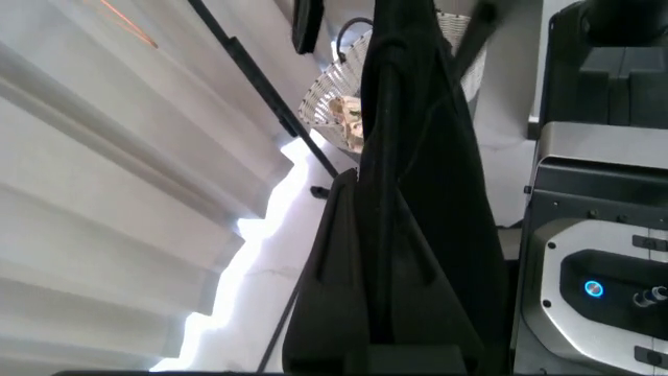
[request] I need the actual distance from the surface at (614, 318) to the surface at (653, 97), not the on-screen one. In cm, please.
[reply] 27.1 centimetres
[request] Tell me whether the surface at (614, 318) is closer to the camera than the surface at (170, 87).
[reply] yep
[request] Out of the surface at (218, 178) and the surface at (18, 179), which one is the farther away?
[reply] the surface at (218, 178)
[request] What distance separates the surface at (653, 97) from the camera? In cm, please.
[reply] 40.1 centimetres
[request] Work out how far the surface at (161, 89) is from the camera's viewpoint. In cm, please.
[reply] 110.4 centimetres
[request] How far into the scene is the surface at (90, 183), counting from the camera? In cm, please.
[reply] 97.1 centimetres
